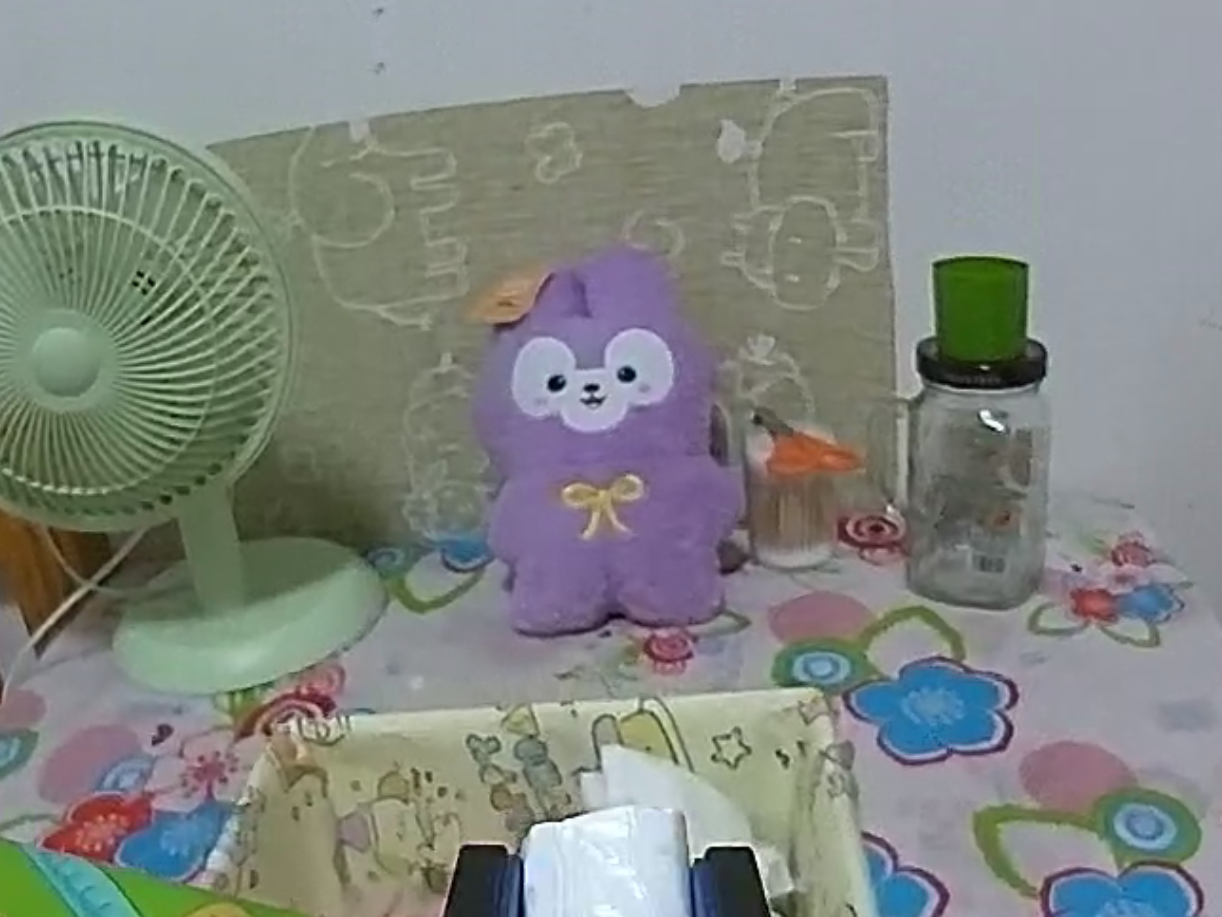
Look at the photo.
Trimming one side off the image so that the yellow cartoon-print fabric basket at 405,790 stays in, which side goes, the left or right? -> right
Where should a robot be, right or left of the yellow cartoon-print fabric basket at 405,790, to pull it away from the side edge of the picture it's nearest? -> right
